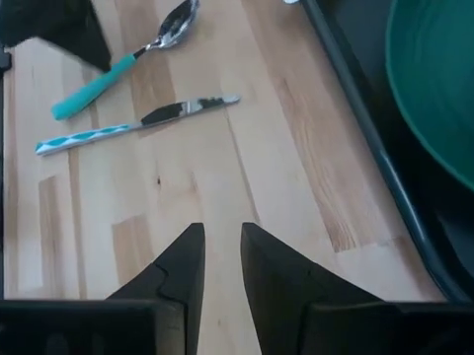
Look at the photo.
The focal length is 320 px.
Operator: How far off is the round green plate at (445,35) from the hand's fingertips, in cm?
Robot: 23.0 cm.
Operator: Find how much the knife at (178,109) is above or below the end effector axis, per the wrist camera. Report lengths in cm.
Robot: 1.2 cm up.
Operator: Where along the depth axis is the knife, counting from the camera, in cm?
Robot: 30.1 cm.
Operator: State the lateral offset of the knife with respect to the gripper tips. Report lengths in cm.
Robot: 2.3 cm left.
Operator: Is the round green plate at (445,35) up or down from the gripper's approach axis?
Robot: Up.
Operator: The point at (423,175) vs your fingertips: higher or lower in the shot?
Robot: Higher.
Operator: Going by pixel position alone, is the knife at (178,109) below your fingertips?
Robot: No.
